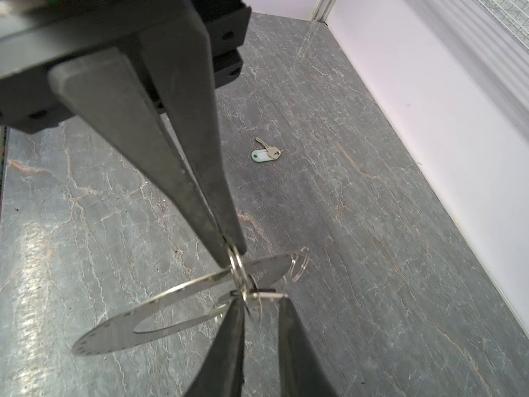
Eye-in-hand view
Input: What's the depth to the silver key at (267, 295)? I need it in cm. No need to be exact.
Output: 10 cm.
